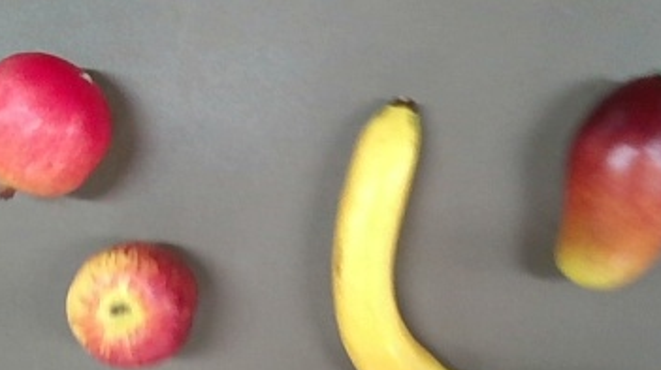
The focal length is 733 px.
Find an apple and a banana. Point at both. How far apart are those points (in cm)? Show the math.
Apple: pixel (132, 303), depth ~ 40.6 cm
Banana: pixel (383, 270), depth ~ 42.2 cm
Gap in the image plane ~ 14.2 cm
Depth gap = 42.2 - 40.6 = 1.6 cm
Distance = sqrt(gap in the image plane**2 + depth gap**2) = sqrt(14.2**2 + 1.6**2) = 14.3 cm
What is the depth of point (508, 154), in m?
0.44
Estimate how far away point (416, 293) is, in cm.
46.0
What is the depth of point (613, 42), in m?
0.43
